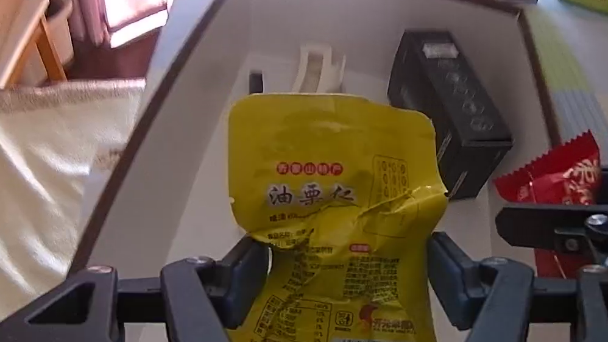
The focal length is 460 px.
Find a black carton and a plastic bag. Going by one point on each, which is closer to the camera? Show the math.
Black carton: at (434, 81), depth ≈ 35.0 cm
Plastic bag: at (335, 180), depth ≈ 12.8 cm
Depths: 12.8 < 35.0
Closer to the camera: plastic bag
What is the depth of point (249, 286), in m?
0.112
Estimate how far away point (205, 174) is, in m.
0.355
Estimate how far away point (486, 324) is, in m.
0.072
